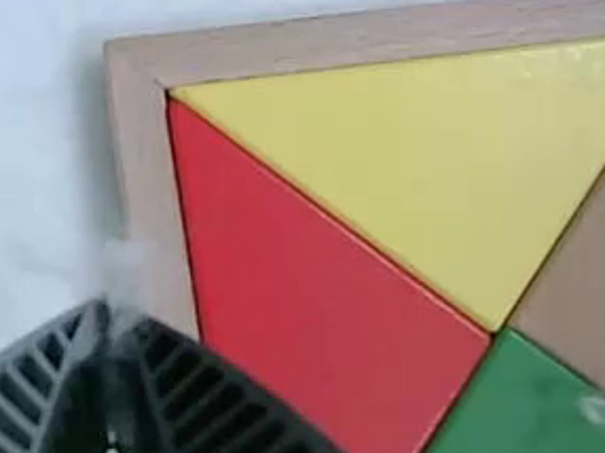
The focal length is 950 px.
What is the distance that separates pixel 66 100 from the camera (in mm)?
162

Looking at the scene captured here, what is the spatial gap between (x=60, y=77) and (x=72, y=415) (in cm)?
7.3

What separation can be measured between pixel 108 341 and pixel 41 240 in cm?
4.2

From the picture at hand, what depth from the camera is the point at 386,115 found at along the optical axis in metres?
0.164

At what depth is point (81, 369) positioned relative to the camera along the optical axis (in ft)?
0.376

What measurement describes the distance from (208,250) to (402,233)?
0.106 ft

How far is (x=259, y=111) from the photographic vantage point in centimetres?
15.9

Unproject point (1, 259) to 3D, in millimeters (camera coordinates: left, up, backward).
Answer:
(51, -6, -157)

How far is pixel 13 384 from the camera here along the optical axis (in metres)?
0.107

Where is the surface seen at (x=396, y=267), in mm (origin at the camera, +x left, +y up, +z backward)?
(-15, -7, -161)

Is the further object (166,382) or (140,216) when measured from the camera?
(140,216)

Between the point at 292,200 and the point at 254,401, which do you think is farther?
the point at 292,200

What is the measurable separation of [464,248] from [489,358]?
18mm

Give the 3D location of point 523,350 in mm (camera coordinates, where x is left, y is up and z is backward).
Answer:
(-35, -20, -165)

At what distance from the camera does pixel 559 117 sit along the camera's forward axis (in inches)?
6.70

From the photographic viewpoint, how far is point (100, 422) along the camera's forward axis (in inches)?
4.74

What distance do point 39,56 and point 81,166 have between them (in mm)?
21

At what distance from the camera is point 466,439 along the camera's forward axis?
0.161m

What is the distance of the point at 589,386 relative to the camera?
16.7 centimetres

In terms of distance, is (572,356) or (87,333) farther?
(572,356)

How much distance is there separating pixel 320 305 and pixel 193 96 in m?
0.040
